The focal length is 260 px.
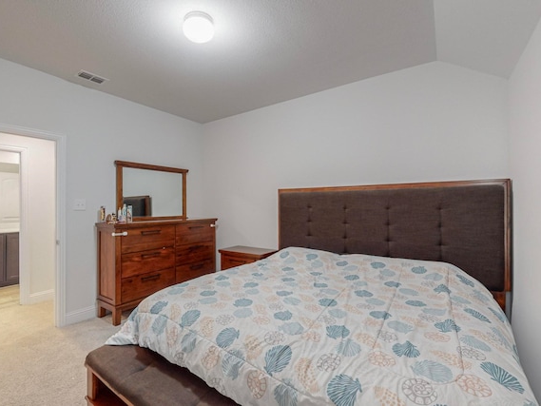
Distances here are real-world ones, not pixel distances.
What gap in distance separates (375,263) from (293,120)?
188 centimetres

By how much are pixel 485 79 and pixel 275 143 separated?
207cm

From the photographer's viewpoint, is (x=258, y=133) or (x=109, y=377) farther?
(x=258, y=133)

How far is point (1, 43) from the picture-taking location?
209 cm

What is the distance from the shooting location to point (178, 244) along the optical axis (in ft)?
10.6

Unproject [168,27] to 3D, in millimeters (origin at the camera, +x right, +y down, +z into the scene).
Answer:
(-702, -1218, 1845)

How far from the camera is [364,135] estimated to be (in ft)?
8.66

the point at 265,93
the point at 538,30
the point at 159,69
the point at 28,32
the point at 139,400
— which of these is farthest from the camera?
the point at 265,93

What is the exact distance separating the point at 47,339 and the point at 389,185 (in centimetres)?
342

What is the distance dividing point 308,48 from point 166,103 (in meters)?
1.96

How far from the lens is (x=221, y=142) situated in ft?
12.6

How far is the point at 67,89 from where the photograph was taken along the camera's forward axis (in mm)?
2723

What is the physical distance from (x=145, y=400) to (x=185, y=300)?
1.47 feet

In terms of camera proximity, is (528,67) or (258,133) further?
(258,133)

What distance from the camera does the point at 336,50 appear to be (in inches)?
84.0

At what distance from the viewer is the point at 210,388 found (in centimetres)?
111

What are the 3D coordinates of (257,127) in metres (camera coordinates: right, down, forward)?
(-0.17, -0.98, 3.46)

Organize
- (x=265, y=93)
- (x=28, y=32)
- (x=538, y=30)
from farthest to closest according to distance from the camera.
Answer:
(x=265, y=93) → (x=28, y=32) → (x=538, y=30)

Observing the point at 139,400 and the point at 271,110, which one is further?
the point at 271,110

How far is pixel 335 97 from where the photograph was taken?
282cm

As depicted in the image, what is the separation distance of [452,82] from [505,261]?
4.90 feet

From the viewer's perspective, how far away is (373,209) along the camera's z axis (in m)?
2.43

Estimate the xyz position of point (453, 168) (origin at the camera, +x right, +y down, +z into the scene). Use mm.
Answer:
(1537, -288, 2193)
